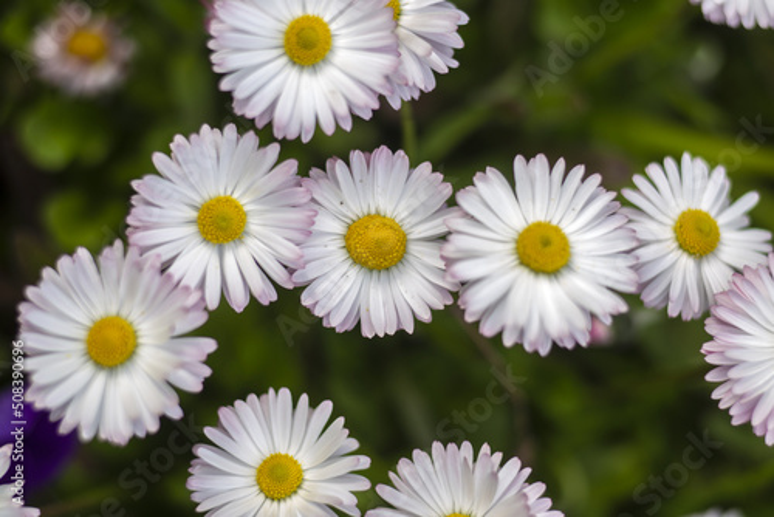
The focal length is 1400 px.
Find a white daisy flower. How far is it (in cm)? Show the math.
Position in the image: (112, 344)
Edge pixels: (82, 248), (136, 435)
Apparent size = √((136 − 82)² + (435 − 248)²) = 195 px
Real size ≈ 2.4 cm
Distance from the camera = focal length × real size ÷ apparent size = 1400 × 2.4 ÷ 195 = 17.2 cm
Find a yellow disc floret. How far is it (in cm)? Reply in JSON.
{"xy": [375, 242], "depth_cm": 17.9}
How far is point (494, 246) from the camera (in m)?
0.176
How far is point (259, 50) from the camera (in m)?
0.182
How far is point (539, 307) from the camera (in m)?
0.175
